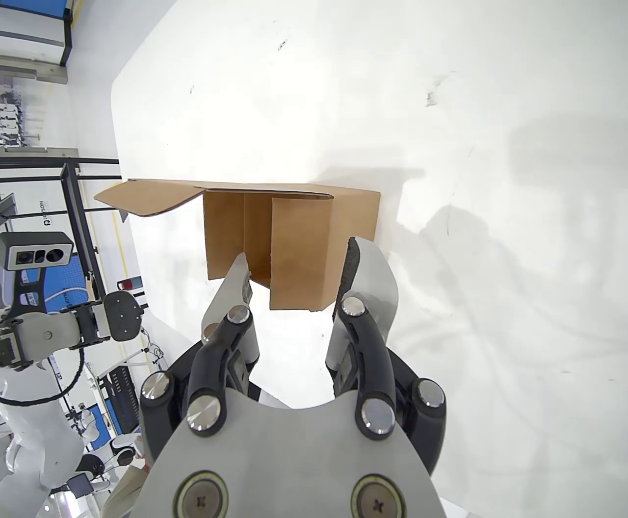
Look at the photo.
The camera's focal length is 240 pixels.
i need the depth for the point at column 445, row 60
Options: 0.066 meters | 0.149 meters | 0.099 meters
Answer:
0.149 meters
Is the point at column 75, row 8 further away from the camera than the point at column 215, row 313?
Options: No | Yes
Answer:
Yes
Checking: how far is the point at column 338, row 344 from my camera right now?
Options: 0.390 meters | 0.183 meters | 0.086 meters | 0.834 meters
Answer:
0.086 meters
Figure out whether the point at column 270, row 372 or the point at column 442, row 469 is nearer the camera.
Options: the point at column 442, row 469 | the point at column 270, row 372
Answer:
the point at column 442, row 469
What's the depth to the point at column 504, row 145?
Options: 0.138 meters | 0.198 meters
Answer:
0.138 meters
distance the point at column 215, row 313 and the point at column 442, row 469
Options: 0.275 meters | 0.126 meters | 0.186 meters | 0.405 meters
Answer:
0.275 meters
